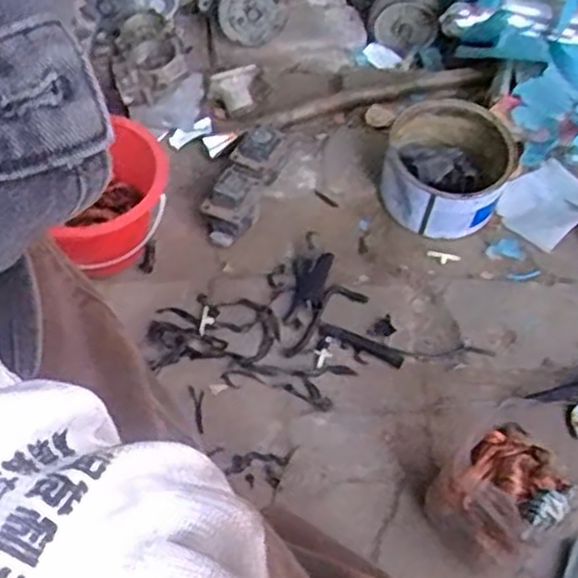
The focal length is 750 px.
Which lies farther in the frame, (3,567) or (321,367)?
(321,367)

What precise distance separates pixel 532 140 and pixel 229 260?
0.470 m

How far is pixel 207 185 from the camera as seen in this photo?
38.36 inches

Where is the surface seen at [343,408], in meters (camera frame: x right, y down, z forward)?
(0.060, 0.131, 0.826)

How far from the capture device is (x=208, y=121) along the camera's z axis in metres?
1.027

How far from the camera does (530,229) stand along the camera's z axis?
0.979 metres

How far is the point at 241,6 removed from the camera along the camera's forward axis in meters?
1.026

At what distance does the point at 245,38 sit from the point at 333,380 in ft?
1.723

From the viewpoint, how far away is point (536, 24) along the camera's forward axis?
111.4 centimetres

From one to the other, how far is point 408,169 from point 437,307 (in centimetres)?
17.1

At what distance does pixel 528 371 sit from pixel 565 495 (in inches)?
9.59

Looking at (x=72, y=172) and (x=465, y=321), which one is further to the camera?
(x=465, y=321)

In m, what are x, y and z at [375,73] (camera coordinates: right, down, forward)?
(0.130, -0.322, 1.122)

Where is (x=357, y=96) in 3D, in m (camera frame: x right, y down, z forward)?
(0.096, -0.272, 1.060)

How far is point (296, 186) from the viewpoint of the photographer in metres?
0.990

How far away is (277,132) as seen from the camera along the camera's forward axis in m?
0.971

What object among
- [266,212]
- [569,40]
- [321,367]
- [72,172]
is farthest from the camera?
[569,40]

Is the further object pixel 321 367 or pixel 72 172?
pixel 321 367

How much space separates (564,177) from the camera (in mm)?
1045

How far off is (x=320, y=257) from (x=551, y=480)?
38.2 centimetres

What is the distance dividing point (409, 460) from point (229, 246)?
1.095 ft

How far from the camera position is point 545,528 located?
0.611 m

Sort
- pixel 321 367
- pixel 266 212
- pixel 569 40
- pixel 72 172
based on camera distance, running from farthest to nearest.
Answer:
pixel 569 40
pixel 266 212
pixel 321 367
pixel 72 172
